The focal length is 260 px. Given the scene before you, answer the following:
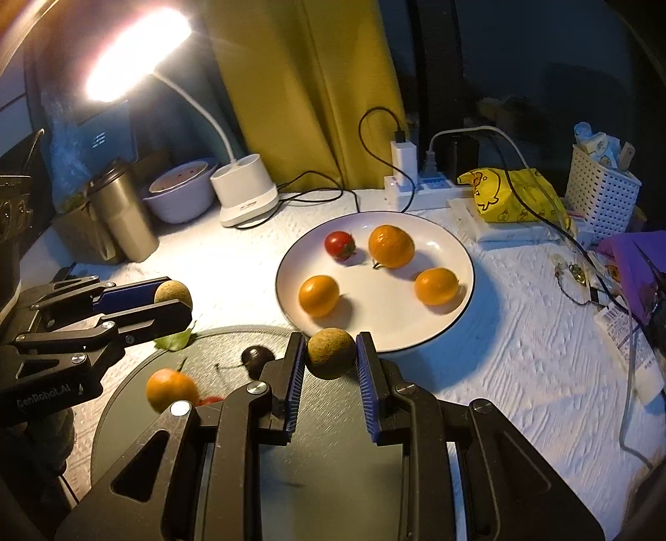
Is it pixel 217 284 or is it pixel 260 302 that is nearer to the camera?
pixel 260 302

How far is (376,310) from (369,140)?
252mm

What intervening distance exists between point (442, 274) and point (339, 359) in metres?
0.125

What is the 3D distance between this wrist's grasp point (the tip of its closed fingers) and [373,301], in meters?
0.102

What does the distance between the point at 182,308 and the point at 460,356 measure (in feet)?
0.631

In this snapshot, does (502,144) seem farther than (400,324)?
Yes

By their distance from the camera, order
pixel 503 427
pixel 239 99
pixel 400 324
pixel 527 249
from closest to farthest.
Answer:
pixel 503 427
pixel 400 324
pixel 527 249
pixel 239 99

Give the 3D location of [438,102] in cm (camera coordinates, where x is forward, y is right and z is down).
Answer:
(31.1, 16.9, -26.6)

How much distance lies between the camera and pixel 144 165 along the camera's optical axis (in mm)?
377

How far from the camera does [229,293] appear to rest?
0.872ft

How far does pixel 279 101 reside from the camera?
303 millimetres

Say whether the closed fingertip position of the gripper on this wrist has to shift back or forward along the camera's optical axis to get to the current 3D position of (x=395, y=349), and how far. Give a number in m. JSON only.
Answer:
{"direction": "forward", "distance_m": 0.028}

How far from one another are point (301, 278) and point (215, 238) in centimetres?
18.8

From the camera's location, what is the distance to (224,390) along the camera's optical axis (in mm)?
179

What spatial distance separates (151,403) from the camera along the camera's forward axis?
13.8 centimetres

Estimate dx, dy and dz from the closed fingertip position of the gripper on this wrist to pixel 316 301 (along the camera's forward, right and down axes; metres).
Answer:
(0.073, -0.011, -0.013)

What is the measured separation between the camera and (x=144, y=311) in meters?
0.105

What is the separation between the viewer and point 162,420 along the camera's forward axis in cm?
5.6

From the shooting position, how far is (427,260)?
0.244m

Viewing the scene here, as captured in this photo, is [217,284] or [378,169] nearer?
[217,284]

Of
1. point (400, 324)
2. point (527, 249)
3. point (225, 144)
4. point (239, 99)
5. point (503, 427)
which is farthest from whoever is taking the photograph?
point (225, 144)

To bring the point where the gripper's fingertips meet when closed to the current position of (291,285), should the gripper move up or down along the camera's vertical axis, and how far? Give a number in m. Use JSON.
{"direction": "up", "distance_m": 0.024}

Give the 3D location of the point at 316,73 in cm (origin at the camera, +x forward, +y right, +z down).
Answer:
(27.4, -1.8, -27.2)

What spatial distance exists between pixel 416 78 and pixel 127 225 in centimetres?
50.8

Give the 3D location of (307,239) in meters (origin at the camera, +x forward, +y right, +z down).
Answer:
(0.271, -0.024, -0.034)

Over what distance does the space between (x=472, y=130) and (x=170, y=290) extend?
0.330 meters

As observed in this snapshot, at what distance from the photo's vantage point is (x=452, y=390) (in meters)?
0.155
